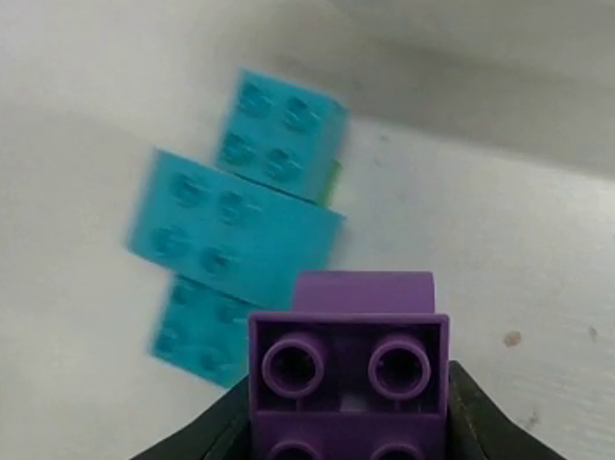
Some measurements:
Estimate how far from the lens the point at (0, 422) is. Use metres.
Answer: Approximately 0.277 metres.
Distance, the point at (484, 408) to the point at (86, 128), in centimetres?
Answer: Somewhere around 20.8 centimetres.
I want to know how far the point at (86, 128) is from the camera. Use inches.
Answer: Approximately 10.7 inches.
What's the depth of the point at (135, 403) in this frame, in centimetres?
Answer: About 25.7 centimetres.
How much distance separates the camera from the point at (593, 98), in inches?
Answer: 8.3 inches from the camera.
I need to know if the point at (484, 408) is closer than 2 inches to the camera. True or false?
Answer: false
